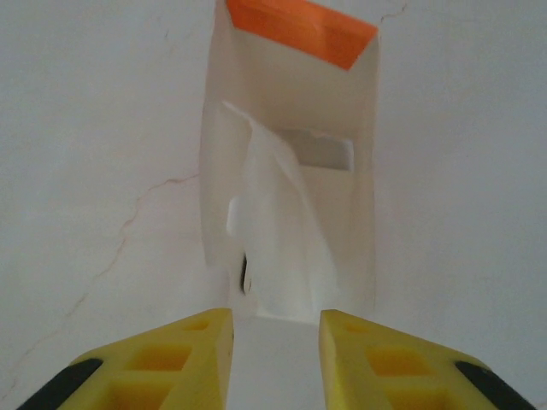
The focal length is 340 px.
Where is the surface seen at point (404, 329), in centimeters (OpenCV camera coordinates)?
(8.6, 8.1, 21.7)

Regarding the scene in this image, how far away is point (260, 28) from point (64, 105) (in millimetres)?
183

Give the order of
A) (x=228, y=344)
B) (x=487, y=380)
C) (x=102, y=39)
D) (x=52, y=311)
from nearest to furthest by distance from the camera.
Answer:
(x=487, y=380), (x=228, y=344), (x=52, y=311), (x=102, y=39)

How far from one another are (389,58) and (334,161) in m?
0.087

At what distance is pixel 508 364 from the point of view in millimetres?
216

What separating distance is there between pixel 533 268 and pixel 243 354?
202mm

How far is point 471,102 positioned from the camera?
236mm

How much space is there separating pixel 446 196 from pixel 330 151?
0.278ft

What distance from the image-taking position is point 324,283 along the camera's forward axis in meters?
0.214

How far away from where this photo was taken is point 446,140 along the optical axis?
232 millimetres

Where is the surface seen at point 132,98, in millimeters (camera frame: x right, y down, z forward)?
(-96, -73, 230)

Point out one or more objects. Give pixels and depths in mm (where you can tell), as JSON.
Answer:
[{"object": "white coffee filter", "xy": [275, 224]}, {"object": "filter pack", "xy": [342, 222], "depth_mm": 222}]

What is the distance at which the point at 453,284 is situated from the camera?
22.1cm

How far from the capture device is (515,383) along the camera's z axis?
214 millimetres

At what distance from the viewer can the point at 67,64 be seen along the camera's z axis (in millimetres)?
232

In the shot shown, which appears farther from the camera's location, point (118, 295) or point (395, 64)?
point (395, 64)

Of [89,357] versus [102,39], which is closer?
[89,357]

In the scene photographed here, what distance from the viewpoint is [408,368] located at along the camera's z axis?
0.230 ft
